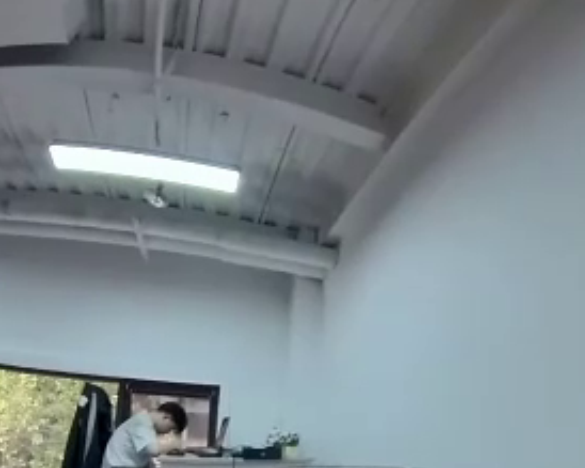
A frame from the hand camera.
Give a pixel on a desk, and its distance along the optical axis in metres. (x=203, y=464), 1.5 meters
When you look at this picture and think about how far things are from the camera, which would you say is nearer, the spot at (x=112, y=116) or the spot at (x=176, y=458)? The spot at (x=176, y=458).
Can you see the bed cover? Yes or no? No.
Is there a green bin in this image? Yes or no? No.
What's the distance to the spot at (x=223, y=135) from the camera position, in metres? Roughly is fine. 2.5 meters.
